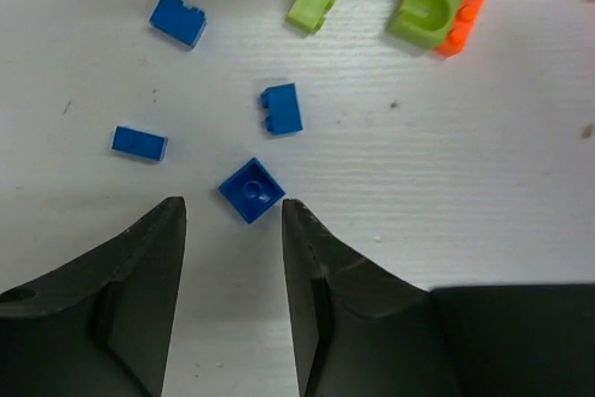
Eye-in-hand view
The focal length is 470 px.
[request] If a sheet were pulled sideways across the picture so it covered the blue lego at (x=250, y=189) before the blue brick at (x=136, y=143), which side would it come from, left or right?
[reply] right
[request] With y measured downward from the top of the image, whose center has the lower y number, the blue brick at (x=136, y=143) or the green block at (x=422, y=19)?
[reply] the green block
[request] Which would a vertical shutter slit moving right-to-left across the frame expose last, the blue brick at (x=136, y=143) or the blue lego at (x=250, y=189)?
[reply] the blue brick
[request] A scanner reads this picture one horizontal line at a time, beginning with the bottom line. Which of the green block at (x=422, y=19) or the blue brick at (x=136, y=143) does it reach first?
[reply] the blue brick
